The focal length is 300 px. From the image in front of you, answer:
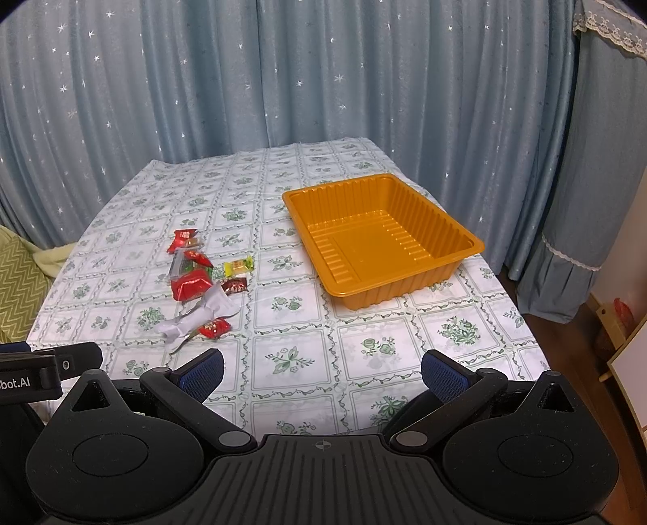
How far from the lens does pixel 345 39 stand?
731 millimetres

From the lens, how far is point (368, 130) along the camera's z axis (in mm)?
964

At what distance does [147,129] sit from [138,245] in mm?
595

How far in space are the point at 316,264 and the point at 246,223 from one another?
0.864ft

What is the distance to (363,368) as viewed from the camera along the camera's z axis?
318 millimetres

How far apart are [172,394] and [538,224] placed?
157.3cm

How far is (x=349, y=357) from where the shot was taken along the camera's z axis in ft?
1.082

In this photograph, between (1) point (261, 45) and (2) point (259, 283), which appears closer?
(2) point (259, 283)

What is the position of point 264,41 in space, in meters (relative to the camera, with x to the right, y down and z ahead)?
(-0.179, -0.734, 0.706)

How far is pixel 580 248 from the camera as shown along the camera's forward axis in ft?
3.136

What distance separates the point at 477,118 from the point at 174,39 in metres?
1.162

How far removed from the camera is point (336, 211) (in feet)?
1.777

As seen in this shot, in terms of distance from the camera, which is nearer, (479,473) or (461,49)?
(479,473)

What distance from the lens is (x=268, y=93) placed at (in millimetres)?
835

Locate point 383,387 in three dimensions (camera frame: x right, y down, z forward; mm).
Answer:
(63, 112, 296)

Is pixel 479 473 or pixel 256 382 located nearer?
pixel 479 473

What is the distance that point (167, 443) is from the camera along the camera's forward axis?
5.1 cm
